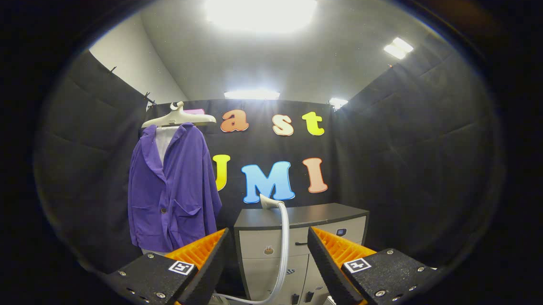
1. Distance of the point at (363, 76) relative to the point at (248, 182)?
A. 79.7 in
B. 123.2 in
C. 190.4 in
B
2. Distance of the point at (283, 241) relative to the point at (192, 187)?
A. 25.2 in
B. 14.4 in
B
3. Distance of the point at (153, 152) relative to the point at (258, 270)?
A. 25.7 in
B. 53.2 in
A
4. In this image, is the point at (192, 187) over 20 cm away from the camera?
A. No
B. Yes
B
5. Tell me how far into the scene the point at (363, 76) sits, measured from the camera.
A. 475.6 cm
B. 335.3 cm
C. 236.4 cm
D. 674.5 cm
C
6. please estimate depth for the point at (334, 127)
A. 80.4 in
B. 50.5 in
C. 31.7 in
B
